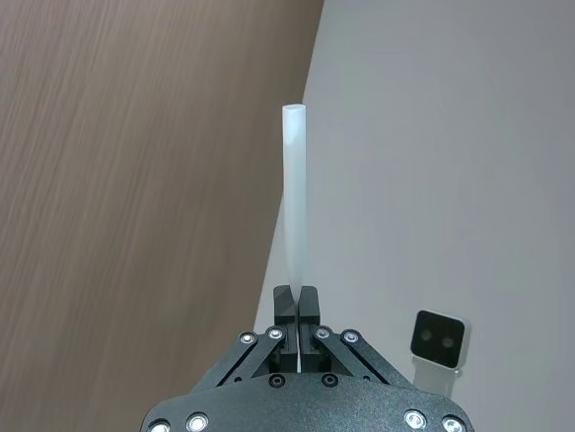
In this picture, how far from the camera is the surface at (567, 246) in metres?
0.69
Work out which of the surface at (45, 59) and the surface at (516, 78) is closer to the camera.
surface at (45, 59)
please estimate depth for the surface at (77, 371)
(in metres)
0.41
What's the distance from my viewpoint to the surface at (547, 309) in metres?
0.69
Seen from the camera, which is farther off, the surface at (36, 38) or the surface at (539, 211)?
surface at (539, 211)
